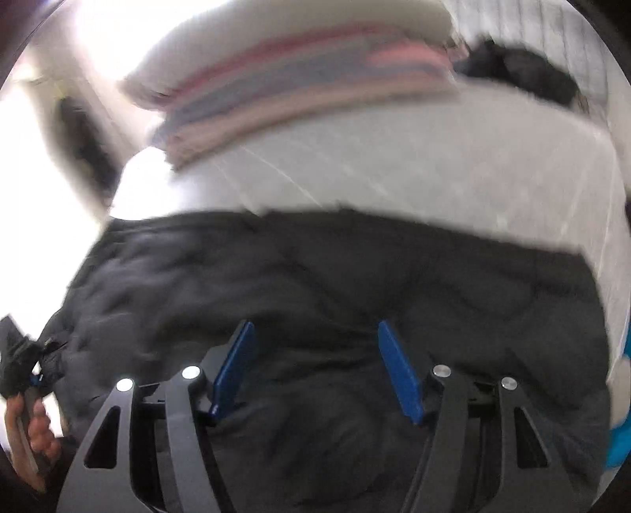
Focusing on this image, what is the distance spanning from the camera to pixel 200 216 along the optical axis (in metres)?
0.31

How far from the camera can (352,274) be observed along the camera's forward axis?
196mm

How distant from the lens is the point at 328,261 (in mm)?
212

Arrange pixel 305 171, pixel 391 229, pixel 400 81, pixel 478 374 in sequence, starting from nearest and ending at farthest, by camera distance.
pixel 478 374, pixel 391 229, pixel 305 171, pixel 400 81

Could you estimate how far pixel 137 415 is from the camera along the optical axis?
5.1cm

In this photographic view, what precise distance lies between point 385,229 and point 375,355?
11.8 cm

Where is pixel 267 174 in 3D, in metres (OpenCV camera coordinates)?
(-0.078, -0.149, 0.371)

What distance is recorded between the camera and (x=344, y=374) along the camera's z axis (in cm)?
15.3

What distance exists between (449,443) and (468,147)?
1.311 feet

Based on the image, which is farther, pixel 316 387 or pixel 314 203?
pixel 314 203

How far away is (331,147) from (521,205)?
0.30 metres

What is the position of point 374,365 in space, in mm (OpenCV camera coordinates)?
(39, 66, 152)

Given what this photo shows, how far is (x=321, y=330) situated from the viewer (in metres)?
0.17

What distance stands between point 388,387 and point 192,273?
220mm

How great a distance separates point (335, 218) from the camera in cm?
25.1

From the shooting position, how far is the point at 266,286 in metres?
0.21

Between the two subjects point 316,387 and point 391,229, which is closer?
point 316,387
